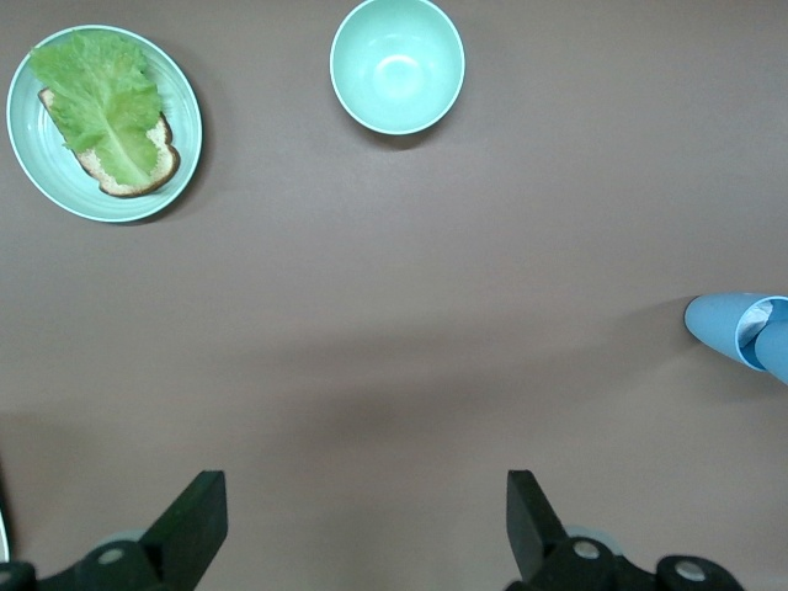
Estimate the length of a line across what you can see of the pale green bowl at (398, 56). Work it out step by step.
Actual size ≈ 13.6 cm
Edge pixels: (330, 67), (464, 67)
Apparent size = 464 - 330 = 134 px
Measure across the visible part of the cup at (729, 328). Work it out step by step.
Actual size ≈ 6.9 cm
Edge pixels: (720, 352), (746, 292)
Apparent size = sqrt((746 - 720)^2 + (352 - 292)^2) = 65 px
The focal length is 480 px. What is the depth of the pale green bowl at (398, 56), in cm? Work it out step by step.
Distance = focal length * actual size / apparent size = 480 * 13.6 / 134 = 48.7 cm
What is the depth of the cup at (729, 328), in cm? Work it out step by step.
Distance = focal length * actual size / apparent size = 480 * 6.9 / 65 = 51.0 cm
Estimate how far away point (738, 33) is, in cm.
53.2
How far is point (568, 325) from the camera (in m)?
0.577
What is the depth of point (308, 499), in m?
0.601
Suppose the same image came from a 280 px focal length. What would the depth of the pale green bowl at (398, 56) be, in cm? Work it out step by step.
Distance = focal length * actual size / apparent size = 280 * 13.6 / 134 = 28.4 cm
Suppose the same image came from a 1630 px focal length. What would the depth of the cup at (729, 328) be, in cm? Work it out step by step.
Distance = focal length * actual size / apparent size = 1630 * 6.9 / 65 = 173.0 cm
